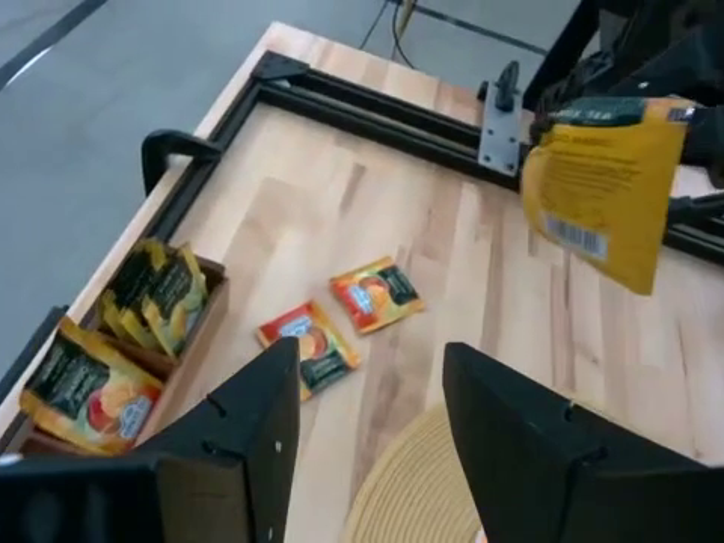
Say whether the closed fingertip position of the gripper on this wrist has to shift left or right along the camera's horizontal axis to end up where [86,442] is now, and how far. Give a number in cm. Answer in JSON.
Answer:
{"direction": "left", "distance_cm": 18.0}

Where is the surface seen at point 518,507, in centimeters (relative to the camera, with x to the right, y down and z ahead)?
(2.3, 3.6, 7.4)

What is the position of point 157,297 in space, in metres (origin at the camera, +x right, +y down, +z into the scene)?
(-0.137, 0.018, 0.320)

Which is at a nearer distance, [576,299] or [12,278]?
[576,299]

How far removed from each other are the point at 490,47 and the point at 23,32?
2071 millimetres

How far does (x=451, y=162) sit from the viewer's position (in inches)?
23.87

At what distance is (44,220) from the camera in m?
1.338

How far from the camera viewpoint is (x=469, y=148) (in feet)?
2.061

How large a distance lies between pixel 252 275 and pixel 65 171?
1318 mm

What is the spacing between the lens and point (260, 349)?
418mm

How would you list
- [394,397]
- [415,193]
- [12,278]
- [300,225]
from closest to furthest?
[394,397]
[300,225]
[415,193]
[12,278]

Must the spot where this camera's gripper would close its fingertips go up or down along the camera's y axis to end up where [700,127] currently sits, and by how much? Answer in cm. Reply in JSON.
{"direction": "up", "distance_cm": 6.9}

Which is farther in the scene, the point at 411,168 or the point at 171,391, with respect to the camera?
the point at 411,168

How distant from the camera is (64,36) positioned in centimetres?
178.5

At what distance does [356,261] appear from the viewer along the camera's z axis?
49.8 centimetres

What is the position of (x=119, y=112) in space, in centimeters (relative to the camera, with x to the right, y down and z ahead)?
(-83.4, -54.8, 163.2)

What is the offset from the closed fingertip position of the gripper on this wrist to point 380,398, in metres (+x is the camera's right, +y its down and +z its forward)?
(0.012, 0.090, 0.312)

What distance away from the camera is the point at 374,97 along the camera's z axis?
626 millimetres

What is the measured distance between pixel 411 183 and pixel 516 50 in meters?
2.326

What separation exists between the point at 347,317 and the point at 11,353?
42.37 inches

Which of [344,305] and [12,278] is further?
[12,278]

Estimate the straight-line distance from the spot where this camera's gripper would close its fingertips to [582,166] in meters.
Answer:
0.115

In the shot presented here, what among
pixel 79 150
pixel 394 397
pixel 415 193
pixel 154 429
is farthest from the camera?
pixel 79 150

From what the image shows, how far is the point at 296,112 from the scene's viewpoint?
60.0 centimetres

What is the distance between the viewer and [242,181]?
0.518m

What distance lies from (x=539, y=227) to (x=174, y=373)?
0.851 feet

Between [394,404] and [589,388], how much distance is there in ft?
0.656
